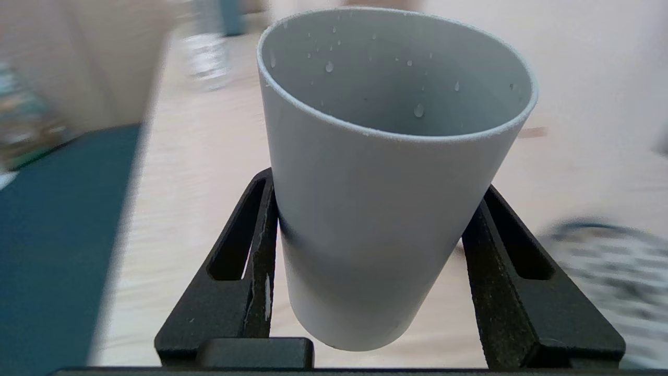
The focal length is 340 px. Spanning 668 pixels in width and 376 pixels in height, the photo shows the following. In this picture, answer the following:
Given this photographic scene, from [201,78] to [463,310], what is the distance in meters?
0.518

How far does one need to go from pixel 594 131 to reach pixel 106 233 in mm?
875

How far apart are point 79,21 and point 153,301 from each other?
0.946 m

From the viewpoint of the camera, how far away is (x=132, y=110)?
1.046 m

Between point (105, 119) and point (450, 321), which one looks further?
point (105, 119)

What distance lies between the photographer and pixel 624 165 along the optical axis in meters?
0.400

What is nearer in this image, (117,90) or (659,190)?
(659,190)

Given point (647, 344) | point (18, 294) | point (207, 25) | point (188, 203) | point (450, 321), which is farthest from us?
point (207, 25)

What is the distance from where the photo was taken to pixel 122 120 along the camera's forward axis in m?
1.054

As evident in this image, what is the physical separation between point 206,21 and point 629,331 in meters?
0.917

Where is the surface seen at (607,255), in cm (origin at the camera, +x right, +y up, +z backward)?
(19.6, -4.5, -23.9)

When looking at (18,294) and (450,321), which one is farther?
(18,294)

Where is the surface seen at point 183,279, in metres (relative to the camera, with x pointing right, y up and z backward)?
(-0.125, -0.074, -0.288)

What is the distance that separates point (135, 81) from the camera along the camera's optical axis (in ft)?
3.285

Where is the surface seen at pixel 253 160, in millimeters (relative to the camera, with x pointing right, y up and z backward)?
(-96, 40, -419)

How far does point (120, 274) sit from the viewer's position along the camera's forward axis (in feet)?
0.968

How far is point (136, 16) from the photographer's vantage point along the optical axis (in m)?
0.906

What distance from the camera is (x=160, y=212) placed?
35.2cm

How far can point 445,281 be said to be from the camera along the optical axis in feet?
0.924

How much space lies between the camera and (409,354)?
0.236 m

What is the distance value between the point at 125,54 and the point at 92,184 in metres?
0.386

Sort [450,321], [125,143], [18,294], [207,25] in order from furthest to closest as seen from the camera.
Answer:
[125,143] > [207,25] > [18,294] > [450,321]

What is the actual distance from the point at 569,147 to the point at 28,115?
46.96 inches
